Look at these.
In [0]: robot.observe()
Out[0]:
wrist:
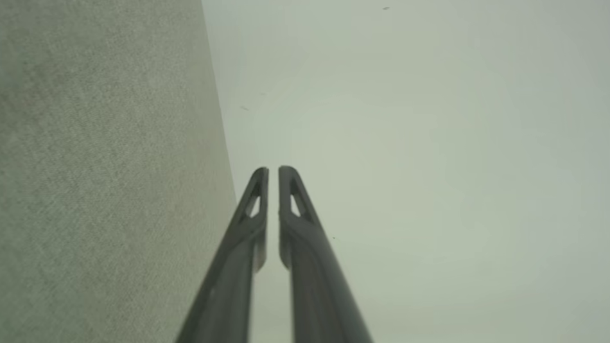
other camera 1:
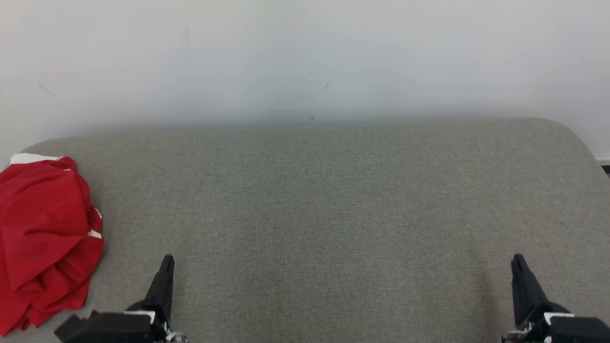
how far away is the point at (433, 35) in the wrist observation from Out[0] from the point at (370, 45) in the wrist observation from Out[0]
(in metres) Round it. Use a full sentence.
From the point at (370, 45) in the wrist observation from Out[0] to the point at (433, 35) in the wrist observation from Out[0] it is 0.09 meters.
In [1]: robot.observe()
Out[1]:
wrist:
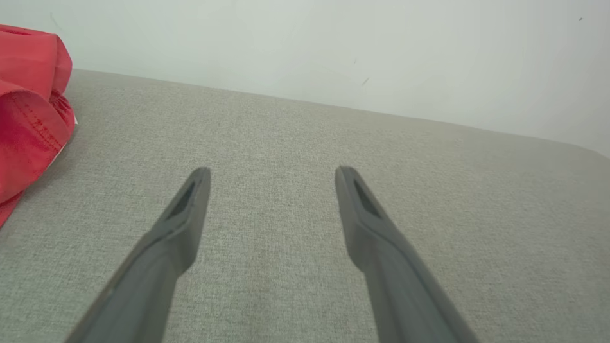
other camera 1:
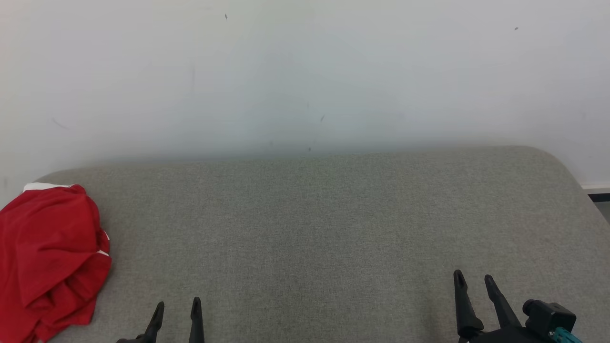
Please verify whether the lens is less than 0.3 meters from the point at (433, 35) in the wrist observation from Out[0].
nope
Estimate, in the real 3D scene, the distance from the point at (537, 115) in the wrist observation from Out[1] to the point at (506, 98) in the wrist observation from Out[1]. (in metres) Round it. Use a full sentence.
The point at (537, 115) in the wrist observation from Out[1] and the point at (506, 98) in the wrist observation from Out[1] sit about 0.10 meters from each other.
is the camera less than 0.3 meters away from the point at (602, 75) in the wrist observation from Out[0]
nope
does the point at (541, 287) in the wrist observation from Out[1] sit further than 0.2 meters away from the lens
yep
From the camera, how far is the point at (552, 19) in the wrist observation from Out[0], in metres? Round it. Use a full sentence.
The distance between the lens and the point at (552, 19) in the wrist observation from Out[0] is 0.46 meters.
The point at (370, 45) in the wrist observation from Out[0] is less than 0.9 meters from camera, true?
yep
